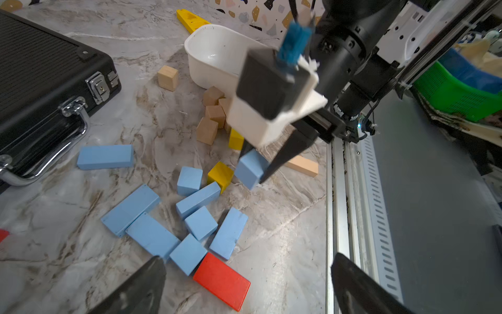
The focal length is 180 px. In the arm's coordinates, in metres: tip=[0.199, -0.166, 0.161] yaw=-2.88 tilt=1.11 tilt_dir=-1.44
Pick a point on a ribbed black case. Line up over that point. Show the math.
Ribbed black case: pixel (47, 64)
Where the gripper would land: (220, 281)
Offset right in the image ≈ -0.258 m
Offset up in the image ≈ 0.225 m
Image right, in the arm's axes = (cos(yaw), sin(yaw)) = (cos(-2.88), sin(-2.88)) = (-0.966, -0.259)
Image up, in the arm's axes = (-sin(yaw), cos(yaw)) = (0.259, -0.966)
Move = offset right * image right + offset up * image up = -0.258 * (-0.966, -0.259) + 0.225 * (0.259, -0.966) = (0.308, -0.151) m
New position = tip + move = (0.199, -0.166) + (0.308, -0.151) = (0.507, -0.317) m
Distance to move = sqrt(0.308^2 + (-0.151)^2) = 0.343 m
Already lined up (within 0.02 m)? 0.343 >= 0.02, so no
